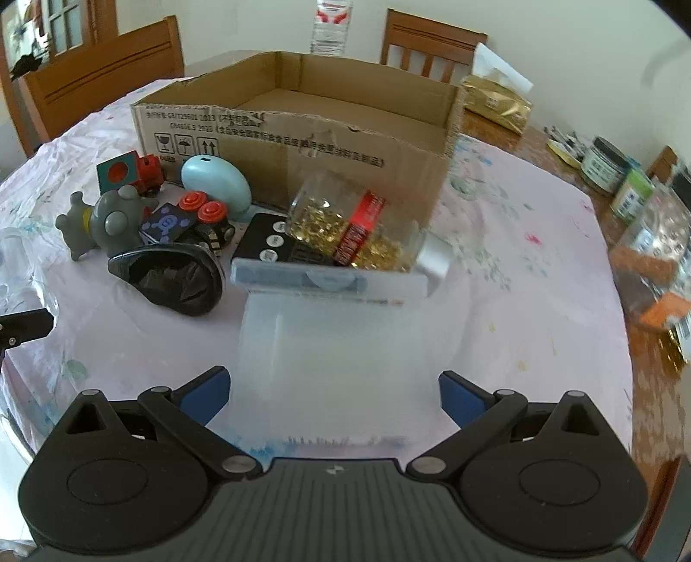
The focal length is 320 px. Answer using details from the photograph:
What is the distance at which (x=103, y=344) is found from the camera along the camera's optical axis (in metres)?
0.15

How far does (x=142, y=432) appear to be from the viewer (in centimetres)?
7.7

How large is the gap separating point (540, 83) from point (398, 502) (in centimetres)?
143.9

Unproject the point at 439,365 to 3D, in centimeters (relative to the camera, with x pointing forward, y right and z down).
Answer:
(17.1, 5.8, 3.9)

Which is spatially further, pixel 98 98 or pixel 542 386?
pixel 98 98

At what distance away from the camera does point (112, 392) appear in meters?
0.14

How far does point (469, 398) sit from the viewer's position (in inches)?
4.03

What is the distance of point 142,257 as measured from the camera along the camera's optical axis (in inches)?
6.36

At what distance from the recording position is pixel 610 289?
22.6cm

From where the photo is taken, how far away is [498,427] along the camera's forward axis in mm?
67

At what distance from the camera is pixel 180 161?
22.2 centimetres

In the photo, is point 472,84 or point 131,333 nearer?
point 131,333

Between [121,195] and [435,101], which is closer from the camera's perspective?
[121,195]

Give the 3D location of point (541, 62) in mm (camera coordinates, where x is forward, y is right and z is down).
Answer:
(791, 796, -900)

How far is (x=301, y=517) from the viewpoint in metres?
0.04

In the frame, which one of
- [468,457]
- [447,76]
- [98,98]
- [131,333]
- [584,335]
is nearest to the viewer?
[468,457]

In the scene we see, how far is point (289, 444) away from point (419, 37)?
132.2cm

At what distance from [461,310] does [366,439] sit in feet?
0.35

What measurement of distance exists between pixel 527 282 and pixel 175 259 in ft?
0.80

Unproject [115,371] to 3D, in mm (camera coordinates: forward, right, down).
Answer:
(148, -124, 42)

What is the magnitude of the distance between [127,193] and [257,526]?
223mm

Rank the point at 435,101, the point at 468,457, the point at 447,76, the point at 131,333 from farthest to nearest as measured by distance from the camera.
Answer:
the point at 447,76, the point at 435,101, the point at 131,333, the point at 468,457

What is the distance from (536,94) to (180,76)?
1.25 metres
